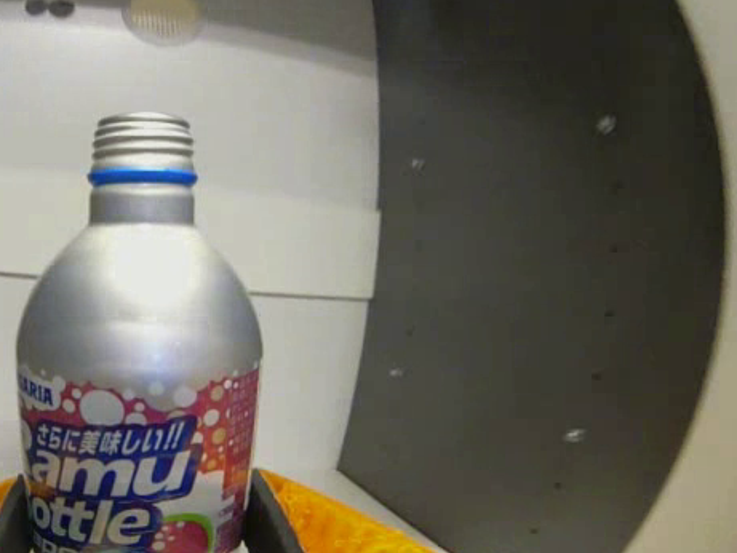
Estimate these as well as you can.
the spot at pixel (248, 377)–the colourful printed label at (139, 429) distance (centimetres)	3
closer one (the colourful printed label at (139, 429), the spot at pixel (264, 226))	colourful printed label at (139, 429)
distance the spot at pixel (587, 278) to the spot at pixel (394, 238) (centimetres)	16
